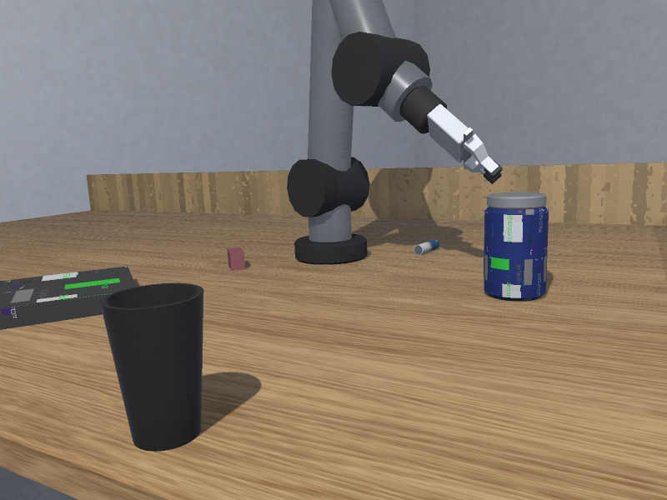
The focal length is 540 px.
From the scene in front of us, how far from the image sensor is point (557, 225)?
4.080 feet

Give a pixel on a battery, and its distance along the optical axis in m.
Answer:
[426,247], 0.974 m

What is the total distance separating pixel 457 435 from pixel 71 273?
653 millimetres

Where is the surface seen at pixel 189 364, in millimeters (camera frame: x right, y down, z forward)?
(-95, 76, 355)

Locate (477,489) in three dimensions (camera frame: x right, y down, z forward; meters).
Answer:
(0.081, 0.136, 0.304)

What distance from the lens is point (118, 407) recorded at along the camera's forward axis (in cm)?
42.3

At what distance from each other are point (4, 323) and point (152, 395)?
39.5 cm

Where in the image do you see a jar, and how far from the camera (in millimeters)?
(515,246), 644 millimeters

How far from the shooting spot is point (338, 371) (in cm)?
47.5

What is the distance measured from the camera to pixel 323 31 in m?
0.854

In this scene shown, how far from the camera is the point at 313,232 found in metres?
0.945

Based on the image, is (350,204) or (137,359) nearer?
(137,359)

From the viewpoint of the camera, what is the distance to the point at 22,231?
1535 millimetres

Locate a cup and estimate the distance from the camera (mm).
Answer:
(158,361), 340 mm

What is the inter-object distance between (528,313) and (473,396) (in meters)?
0.229

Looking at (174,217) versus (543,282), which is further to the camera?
(174,217)

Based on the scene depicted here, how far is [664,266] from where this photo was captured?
810 mm

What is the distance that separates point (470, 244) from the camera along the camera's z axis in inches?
41.32

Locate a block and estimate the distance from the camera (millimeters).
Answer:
(236, 258), 900 millimeters

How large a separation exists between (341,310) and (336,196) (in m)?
0.301

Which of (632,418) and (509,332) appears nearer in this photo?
(632,418)
